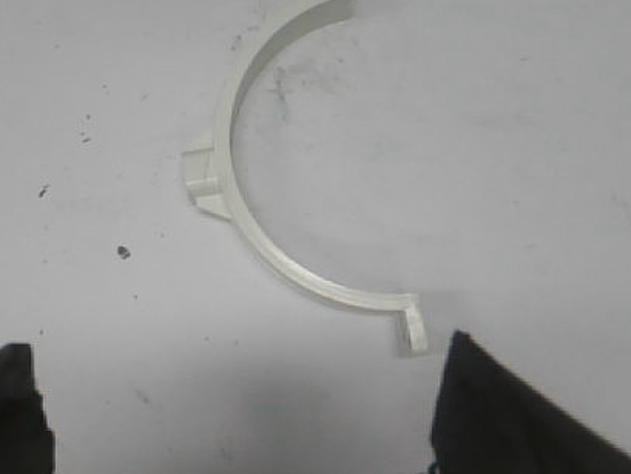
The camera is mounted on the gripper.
(1) what depth is the surface at (363, 190) at
Solution: That's 0.29 meters.
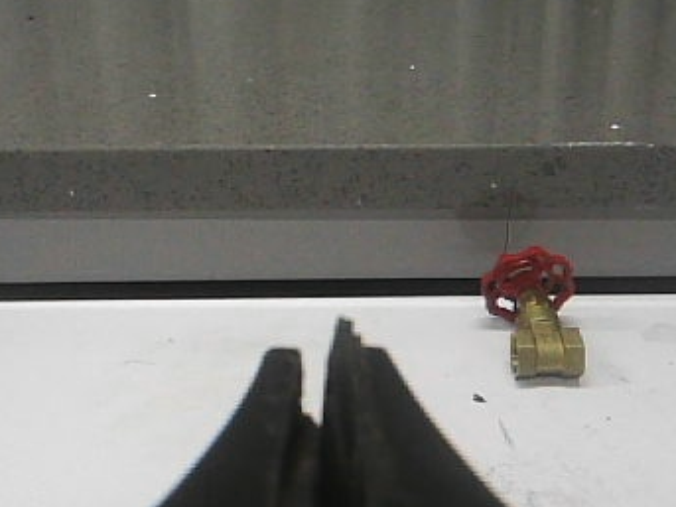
(2) what depth is the surface at (117, 401) at
Solution: That's 0.49 meters.
